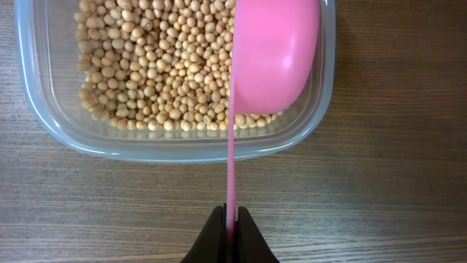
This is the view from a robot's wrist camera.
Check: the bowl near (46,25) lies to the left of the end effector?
yes

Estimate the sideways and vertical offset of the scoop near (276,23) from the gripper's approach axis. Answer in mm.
right 18 mm and up 71 mm

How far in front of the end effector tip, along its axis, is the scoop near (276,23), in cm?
3.2 cm

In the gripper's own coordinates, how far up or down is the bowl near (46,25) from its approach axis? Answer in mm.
up 71 mm

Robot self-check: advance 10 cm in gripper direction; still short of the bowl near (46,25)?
no

